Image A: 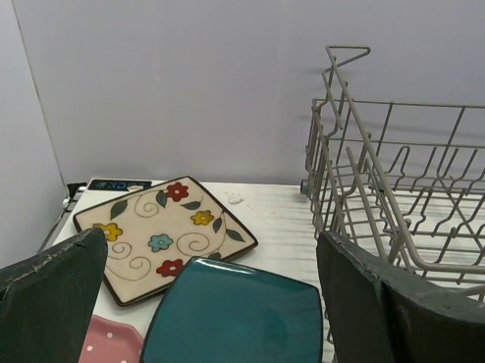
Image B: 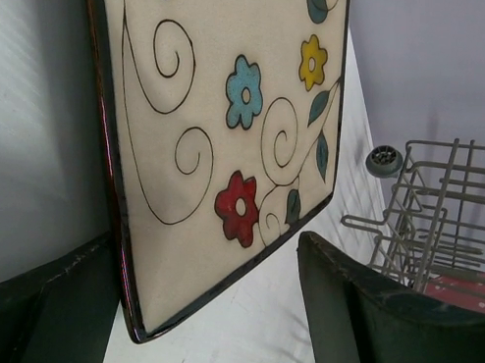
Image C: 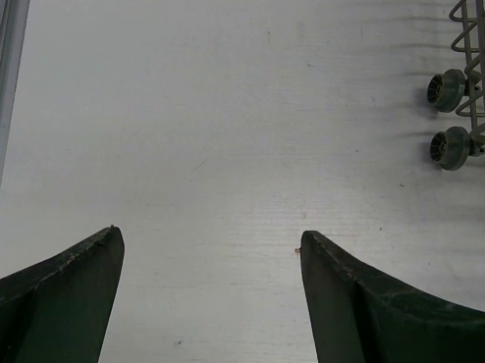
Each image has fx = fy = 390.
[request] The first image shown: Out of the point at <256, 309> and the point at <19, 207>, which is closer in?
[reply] the point at <256, 309>
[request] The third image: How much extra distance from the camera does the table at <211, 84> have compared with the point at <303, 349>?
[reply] approx. 5.5 cm
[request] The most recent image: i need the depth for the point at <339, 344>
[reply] approx. 9.6 cm
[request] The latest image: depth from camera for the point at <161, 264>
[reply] approx. 30.5 cm
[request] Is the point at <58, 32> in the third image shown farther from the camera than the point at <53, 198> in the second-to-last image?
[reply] yes
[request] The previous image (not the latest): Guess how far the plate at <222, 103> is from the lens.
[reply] approx. 16.9 cm
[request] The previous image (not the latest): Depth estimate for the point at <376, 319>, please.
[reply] approx. 6.9 cm
